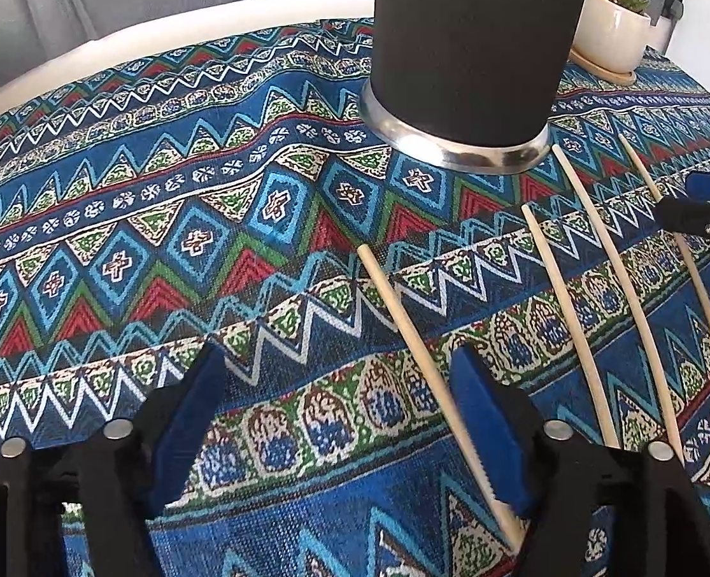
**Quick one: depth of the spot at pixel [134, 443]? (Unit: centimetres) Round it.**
About 7 cm.

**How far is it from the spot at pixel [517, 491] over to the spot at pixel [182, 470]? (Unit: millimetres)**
About 71 mm.

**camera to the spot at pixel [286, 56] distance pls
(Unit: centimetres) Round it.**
About 22 cm.

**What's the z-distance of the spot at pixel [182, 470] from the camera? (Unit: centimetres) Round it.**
About 8 cm.

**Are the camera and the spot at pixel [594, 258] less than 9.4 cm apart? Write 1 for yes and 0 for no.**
0

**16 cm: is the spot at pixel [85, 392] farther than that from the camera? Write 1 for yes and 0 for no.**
0

